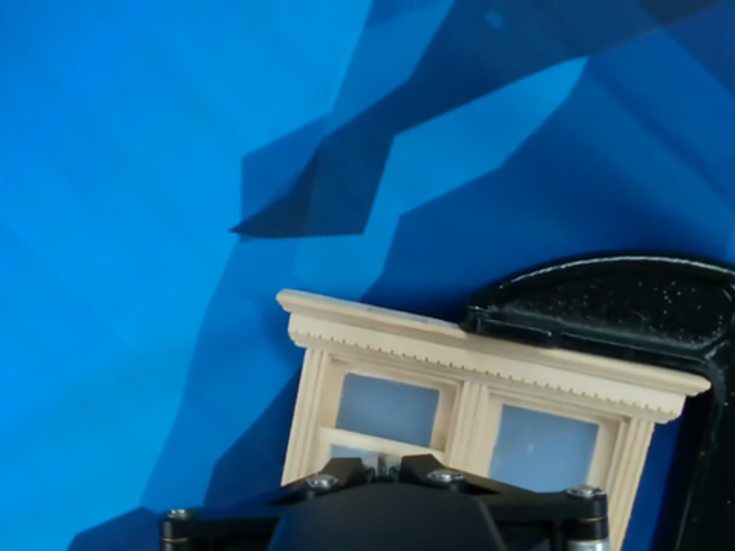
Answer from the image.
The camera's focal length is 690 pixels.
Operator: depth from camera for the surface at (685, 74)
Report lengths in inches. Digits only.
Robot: 10.3
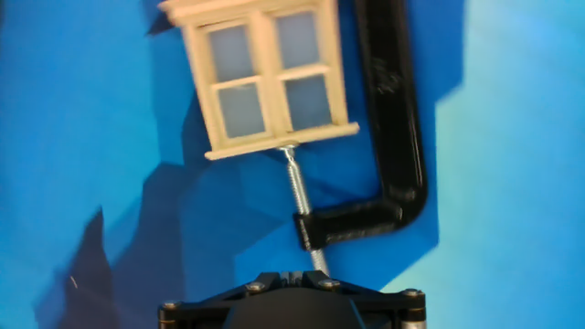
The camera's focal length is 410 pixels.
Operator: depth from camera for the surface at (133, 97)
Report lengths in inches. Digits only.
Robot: 16.2
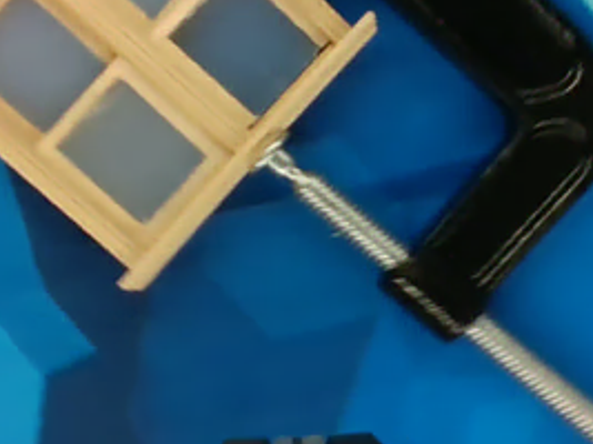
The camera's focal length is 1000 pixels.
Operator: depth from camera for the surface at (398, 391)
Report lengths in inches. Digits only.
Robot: 17.0
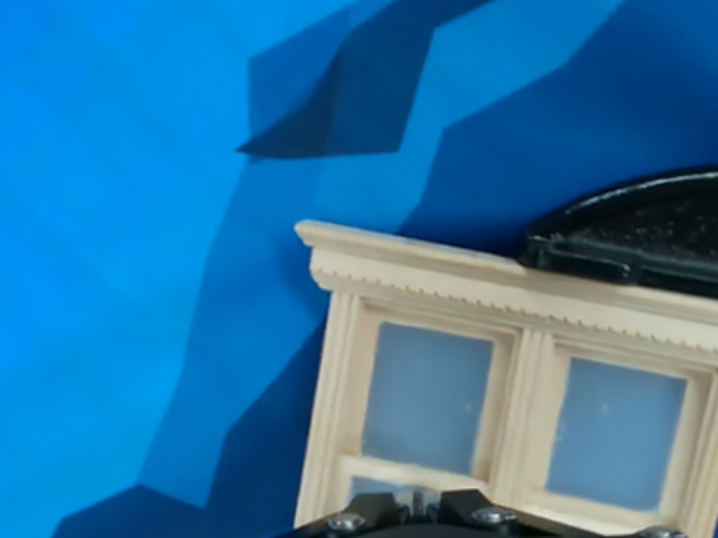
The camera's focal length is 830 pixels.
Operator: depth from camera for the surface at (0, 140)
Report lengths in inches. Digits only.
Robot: 11.6
